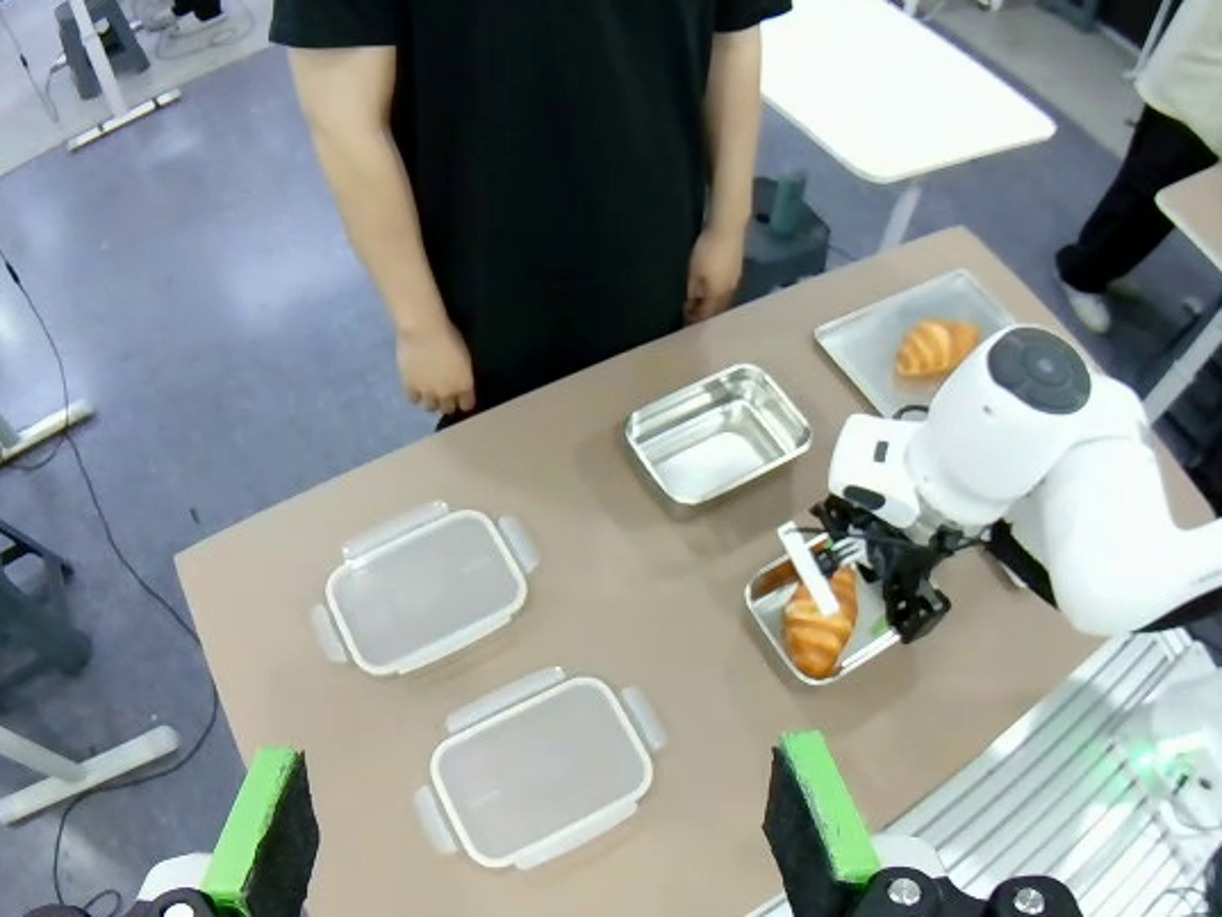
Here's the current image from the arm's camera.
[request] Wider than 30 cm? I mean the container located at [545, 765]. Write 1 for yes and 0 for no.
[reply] 0
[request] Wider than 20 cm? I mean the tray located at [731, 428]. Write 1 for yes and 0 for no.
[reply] 0
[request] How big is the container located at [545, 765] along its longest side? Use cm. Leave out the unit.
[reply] 24
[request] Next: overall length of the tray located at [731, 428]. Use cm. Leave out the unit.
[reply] 18
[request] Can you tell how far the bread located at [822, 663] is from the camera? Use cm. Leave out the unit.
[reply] 76
